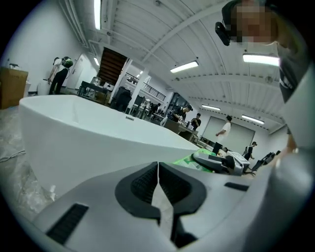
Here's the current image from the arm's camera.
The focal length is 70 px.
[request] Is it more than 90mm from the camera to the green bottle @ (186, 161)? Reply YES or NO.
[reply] YES
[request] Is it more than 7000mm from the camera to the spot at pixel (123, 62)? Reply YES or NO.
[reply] NO
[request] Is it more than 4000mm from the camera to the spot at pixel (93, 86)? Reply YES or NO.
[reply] NO
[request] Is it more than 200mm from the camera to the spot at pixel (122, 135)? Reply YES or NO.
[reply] YES
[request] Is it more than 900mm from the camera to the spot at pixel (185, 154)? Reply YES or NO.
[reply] NO
